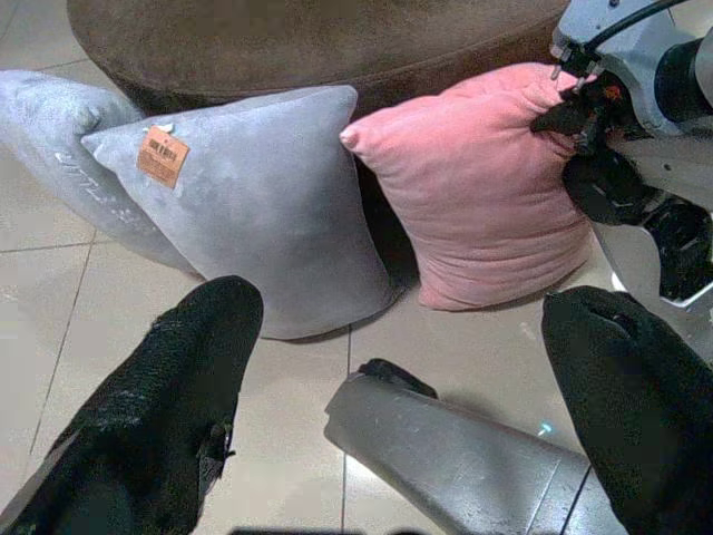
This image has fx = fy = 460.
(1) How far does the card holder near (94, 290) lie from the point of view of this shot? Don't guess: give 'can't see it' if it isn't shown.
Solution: can't see it
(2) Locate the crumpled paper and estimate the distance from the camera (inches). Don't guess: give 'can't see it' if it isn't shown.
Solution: can't see it
